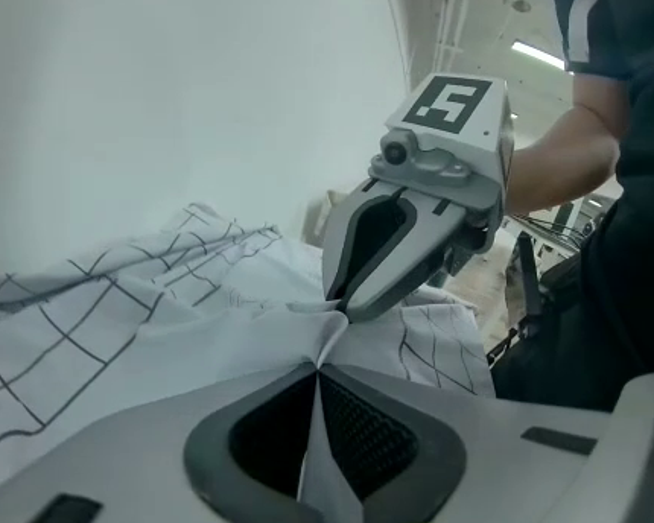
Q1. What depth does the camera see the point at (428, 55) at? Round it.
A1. Depth: 2.91 metres.

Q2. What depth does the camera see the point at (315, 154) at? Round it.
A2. Depth: 0.99 metres.

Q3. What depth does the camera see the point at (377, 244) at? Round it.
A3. Depth: 0.19 metres.

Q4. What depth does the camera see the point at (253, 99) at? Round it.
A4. Depth: 0.51 metres.

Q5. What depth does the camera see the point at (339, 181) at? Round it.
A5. Depth: 1.46 metres.

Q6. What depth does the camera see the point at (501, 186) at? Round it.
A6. Depth: 0.13 metres.

